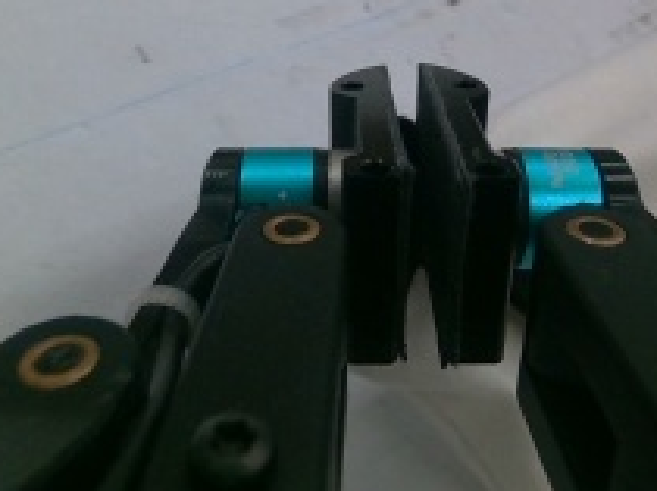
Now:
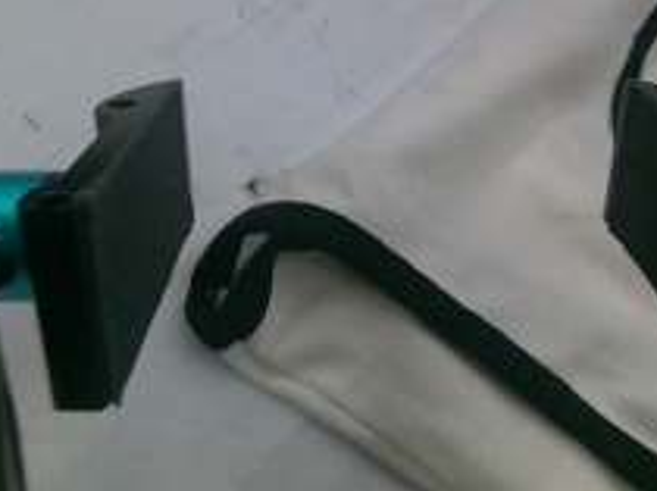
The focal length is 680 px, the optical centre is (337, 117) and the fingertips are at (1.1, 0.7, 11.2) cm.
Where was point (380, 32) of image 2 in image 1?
[504, 59]
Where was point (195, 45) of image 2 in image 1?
[319, 24]
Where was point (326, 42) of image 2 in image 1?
[451, 54]
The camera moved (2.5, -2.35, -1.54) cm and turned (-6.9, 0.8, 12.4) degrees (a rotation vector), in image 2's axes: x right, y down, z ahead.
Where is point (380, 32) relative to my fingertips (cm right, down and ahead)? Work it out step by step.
Match in image 1: (504, 59)
Lens distortion: small
With the camera's turn undone = (504, 59) rotated by (6.9, -0.8, -12.4) degrees = (472, -58)
Shift in x = 472 - 380 = 92 px
Pixels from centre = 472 - 337 = 135 px
Depth = (focal length × move right - pixels from centre × move ahead) / shift = (680 × 2.5 - 135 × (-1.54)) / 92 = (1700 - (-207.9)) / 92 = 1907.9 / 92 = 20.7 cm
Right of the camera = (x - centre x) × depth / focal length = (380 - 337) × 20.7 / 680 = 1.3 cm
Down from the camera = (y - centre y) × depth / focal length = (32 - 117) × 20.7 / 680 = -2.6 cm
From the fingertips = (right, down, depth) - fingertips = (1.3, -2.6, 20.7) - (1.1, 0.7, 11.2) = (0.2, -3.3, 9.5) cm
Would the fingertips close on that exact spot? no
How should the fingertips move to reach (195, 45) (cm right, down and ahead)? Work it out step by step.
Match in image 1: (319, 24)
Lens distortion: small
With the camera's turn undone = (319, 24) rotated by (6.9, -0.8, -12.4) degrees = (280, -53)
Shift in y = -53 - 45 = -98 px
Pixels from centre = -53 - 117 = -170 px
Depth = (focal length × move down - pixels from centre × move ahead) / shift = (680 × (-2.35) - (-170) × (-1.54)) / (-98) = (-1598 - 261.8) / (-98) = -1859.8 / (-98) = 19.0 cm
Right of the camera = (x - centre x) × depth / focal length = (195 - 337) × 19.0 / 680 = -4.0 cm
Down from the camera = (y - centre y) × depth / focal length = (45 - 117) × 19.0 / 680 = -2.0 cm
From the fingertips = (right, down, depth) - fingertips = (-4.0, -2.0, 19.0) - (1.1, 0.7, 11.2) = (-5.1, -2.7, 7.8) cm
Would the fingertips close on that exact spot? no
